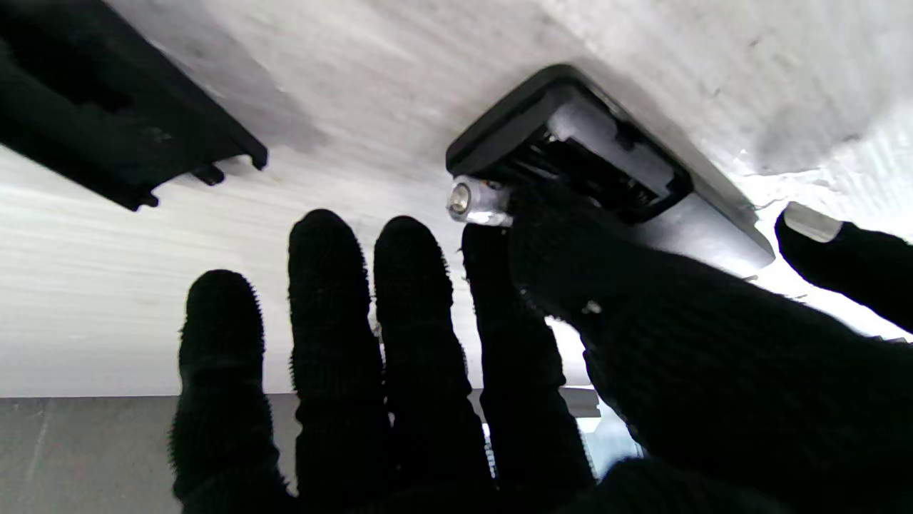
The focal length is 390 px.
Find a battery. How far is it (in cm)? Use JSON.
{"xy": [473, 203], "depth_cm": 8.9}
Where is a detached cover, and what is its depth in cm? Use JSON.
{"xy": [123, 136], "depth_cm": 7.6}
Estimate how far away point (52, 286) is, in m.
0.138
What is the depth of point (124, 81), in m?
0.066
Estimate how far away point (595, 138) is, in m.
0.082
